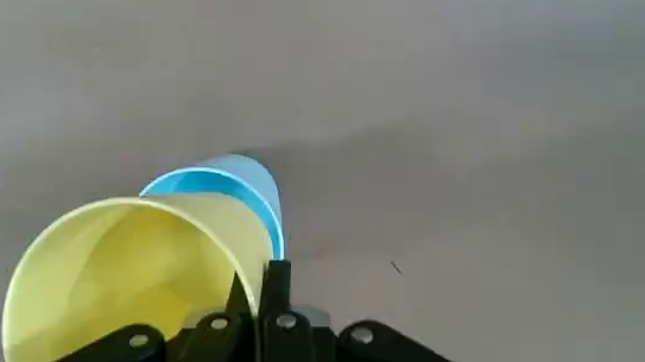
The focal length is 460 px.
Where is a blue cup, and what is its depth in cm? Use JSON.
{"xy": [236, 176], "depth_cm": 22.8}
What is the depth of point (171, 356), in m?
0.104
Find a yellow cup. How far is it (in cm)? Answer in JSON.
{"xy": [122, 261], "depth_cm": 18.1}
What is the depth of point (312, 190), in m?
0.298
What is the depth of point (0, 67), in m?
0.305
